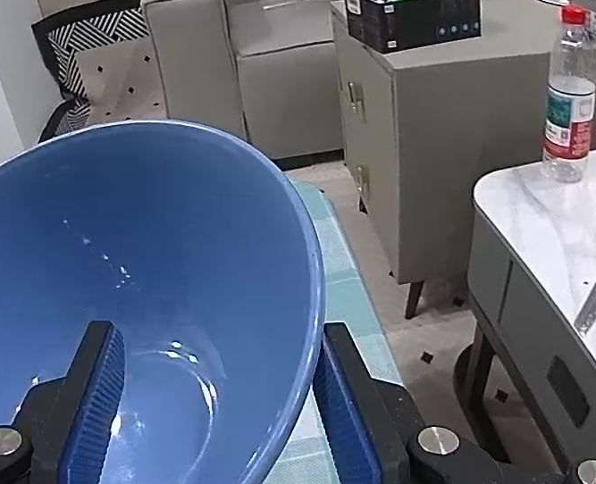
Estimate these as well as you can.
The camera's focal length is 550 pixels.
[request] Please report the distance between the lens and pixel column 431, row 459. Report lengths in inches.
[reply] 3.2 in
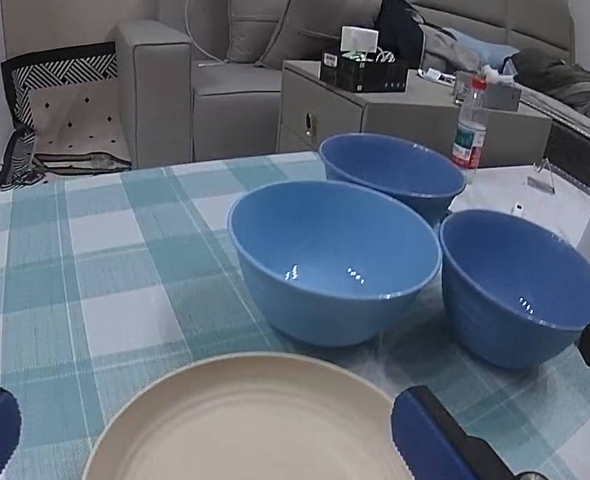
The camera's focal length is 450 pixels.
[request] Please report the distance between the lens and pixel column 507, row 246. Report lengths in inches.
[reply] 16.5 in
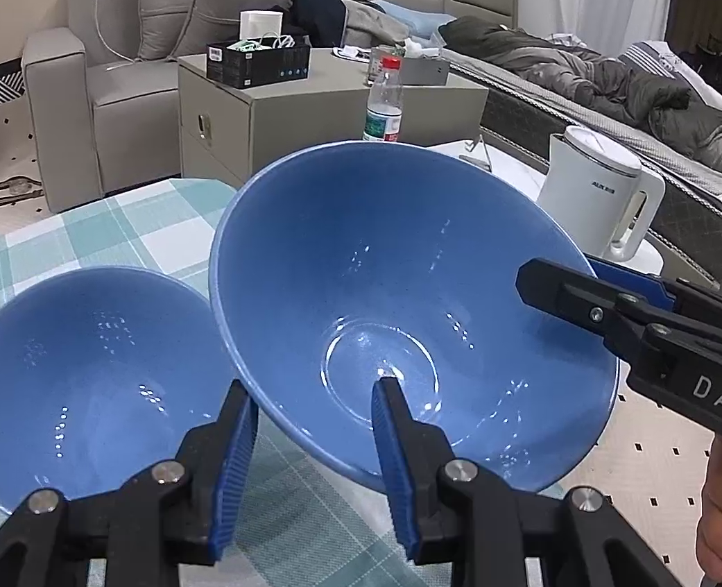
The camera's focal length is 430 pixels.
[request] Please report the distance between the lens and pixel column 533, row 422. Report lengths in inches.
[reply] 6.3 in
